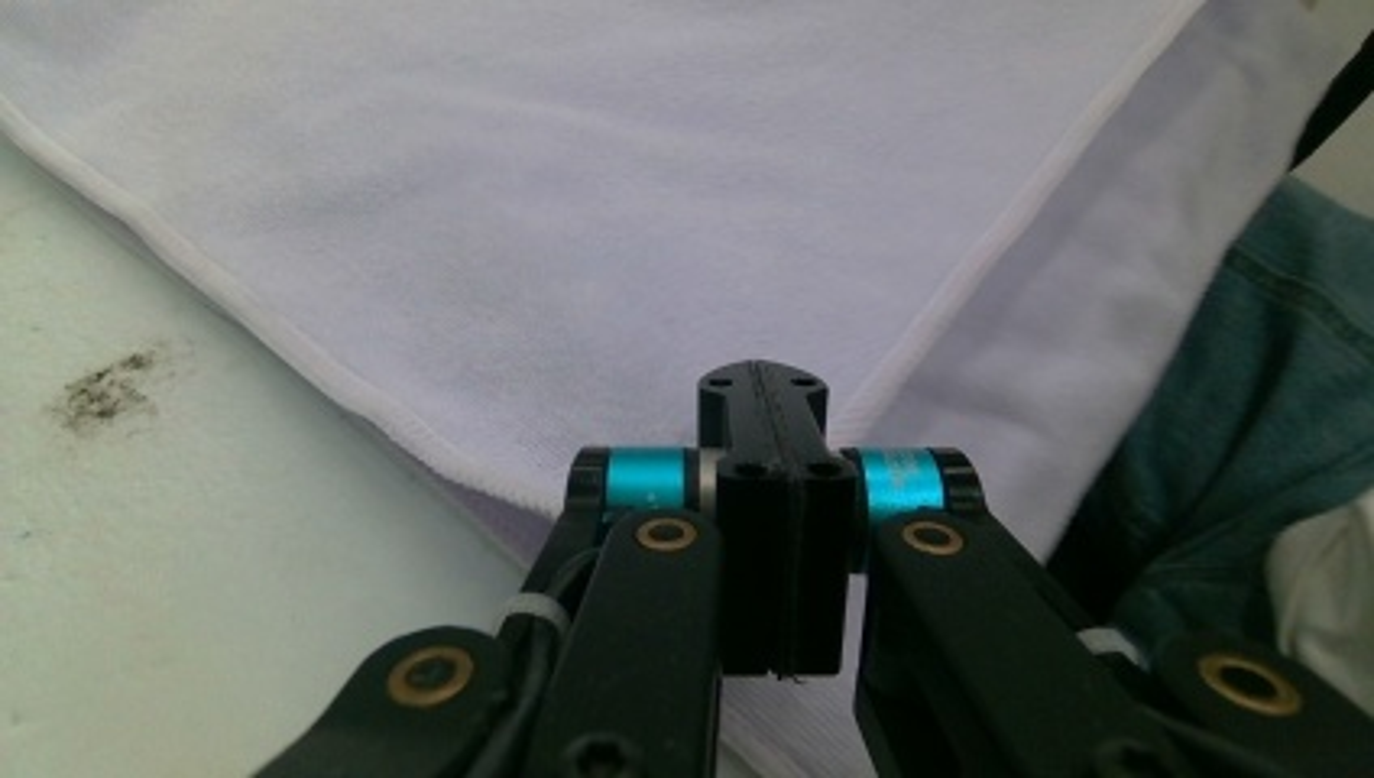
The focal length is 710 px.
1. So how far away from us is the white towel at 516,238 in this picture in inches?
7.3 inches
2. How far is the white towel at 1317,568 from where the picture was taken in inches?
9.1 inches
